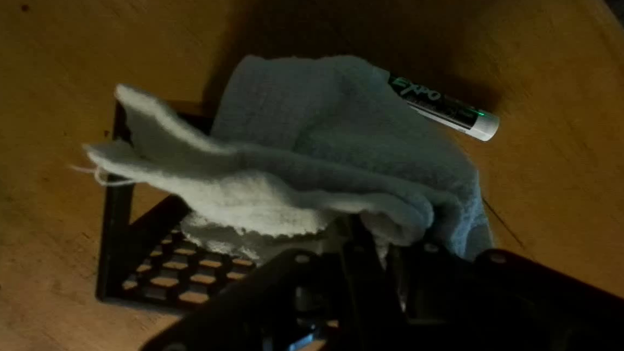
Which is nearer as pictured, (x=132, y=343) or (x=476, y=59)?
(x=476, y=59)

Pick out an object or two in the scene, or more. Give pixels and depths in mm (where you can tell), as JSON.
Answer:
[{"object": "pale grey-white cloth", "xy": [271, 207]}, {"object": "EXPO marker", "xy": [444, 108], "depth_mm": 263}]

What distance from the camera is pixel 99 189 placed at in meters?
0.28

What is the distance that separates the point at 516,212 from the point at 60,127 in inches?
12.97

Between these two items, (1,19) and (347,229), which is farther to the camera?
(1,19)

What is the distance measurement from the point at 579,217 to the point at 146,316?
33.1 centimetres

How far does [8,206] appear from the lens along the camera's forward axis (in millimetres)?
277

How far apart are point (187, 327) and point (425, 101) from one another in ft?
0.71

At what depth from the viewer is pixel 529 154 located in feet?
0.95

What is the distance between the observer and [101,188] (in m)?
0.28

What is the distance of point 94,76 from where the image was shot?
0.26m

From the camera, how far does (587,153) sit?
0.954 feet

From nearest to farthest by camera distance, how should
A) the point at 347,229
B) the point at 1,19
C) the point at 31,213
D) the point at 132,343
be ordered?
the point at 347,229, the point at 1,19, the point at 31,213, the point at 132,343

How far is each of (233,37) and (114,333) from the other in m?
0.24

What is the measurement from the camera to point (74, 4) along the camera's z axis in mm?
256

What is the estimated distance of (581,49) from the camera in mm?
277

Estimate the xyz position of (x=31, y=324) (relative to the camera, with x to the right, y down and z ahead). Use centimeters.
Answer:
(-21.2, 11.2, 29.4)

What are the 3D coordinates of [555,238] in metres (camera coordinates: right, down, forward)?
(0.181, 0.047, 0.302)
